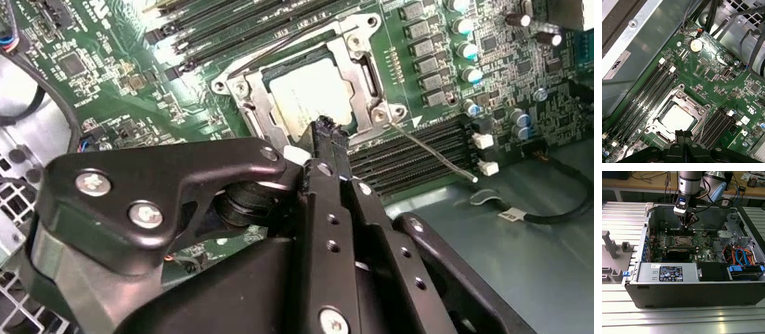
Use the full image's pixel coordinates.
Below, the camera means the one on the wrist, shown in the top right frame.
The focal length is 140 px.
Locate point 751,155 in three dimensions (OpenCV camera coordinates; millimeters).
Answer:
(119, 130, 245)

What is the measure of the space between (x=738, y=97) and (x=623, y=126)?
19.9 centimetres

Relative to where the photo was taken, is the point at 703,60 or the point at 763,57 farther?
the point at 763,57

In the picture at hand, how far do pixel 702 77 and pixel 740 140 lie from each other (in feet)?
0.42

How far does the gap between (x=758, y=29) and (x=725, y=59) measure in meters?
0.08

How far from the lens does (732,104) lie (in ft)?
0.78

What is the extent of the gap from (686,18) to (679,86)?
11.2 cm

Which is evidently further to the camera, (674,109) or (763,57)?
(763,57)

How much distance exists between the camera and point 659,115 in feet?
0.74

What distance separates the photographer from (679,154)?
93 mm

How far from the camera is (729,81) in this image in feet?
0.78

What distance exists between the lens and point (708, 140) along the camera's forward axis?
233mm

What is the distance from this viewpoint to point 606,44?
0.245 ft

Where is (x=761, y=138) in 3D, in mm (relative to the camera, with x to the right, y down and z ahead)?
(134, 99, 242)

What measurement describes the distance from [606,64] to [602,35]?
0.052 ft

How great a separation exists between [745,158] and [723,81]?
0.497 feet

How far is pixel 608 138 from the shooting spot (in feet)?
0.67

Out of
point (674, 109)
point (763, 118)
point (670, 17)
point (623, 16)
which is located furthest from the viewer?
point (763, 118)

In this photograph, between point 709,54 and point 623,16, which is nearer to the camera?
point 623,16

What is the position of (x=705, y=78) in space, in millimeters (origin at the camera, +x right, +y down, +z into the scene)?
(36, -5, 233)

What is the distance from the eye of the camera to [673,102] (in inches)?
8.84

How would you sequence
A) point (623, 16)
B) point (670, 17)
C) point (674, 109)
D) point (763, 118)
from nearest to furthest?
point (623, 16) < point (670, 17) < point (674, 109) < point (763, 118)

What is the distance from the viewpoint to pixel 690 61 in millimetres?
230
